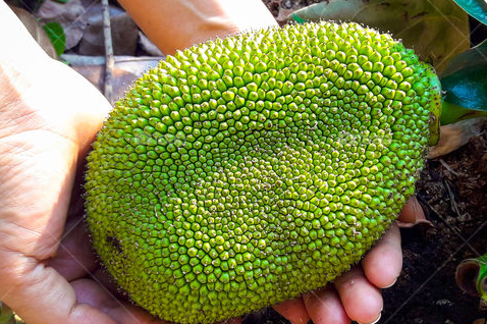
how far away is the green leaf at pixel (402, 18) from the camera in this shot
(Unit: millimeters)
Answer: 589 mm
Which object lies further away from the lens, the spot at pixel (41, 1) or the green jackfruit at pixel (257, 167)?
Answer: the spot at pixel (41, 1)
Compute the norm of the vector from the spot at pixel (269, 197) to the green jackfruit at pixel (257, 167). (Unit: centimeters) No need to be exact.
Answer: 2 cm
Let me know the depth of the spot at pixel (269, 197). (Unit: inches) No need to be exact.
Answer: 19 in
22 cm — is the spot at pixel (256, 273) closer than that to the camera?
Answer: no
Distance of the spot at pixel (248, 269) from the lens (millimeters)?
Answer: 470 mm
